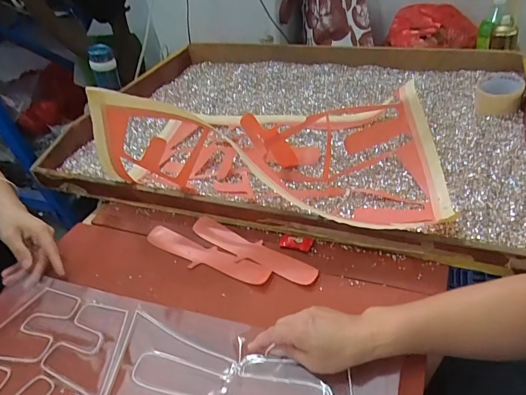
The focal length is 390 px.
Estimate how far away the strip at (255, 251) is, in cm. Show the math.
Opposite edges: (194, 224), (315, 279)
Real span ≈ 20.4 cm
Apparent span = √((315 − 194)² + (279 − 224)²) = 133 px
Depth = focal length × real span / apparent span = 390 × 20.4 / 133 = 59.8 cm
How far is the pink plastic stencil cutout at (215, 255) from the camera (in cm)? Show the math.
Opposite edges: (147, 236), (265, 282)
Real span ≈ 19.3 cm
Apparent span = √((265 − 147)² + (282 − 236)²) = 127 px
Depth = focal length × real span / apparent span = 390 × 19.3 / 127 = 59.3 cm
